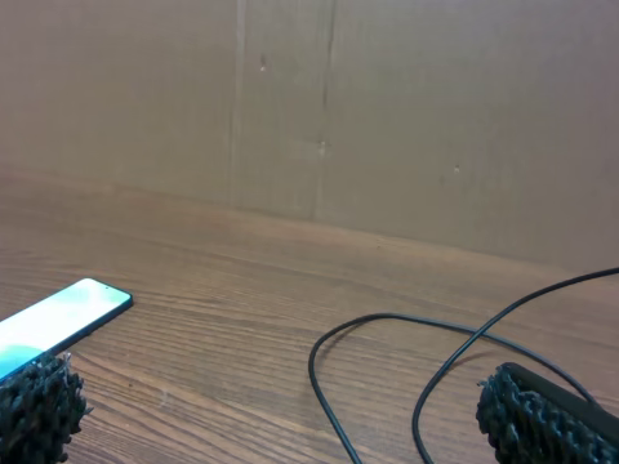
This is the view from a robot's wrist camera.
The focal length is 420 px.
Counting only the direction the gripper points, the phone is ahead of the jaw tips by 9.4 inches.
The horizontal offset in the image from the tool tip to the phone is 9.1 inches to the left.
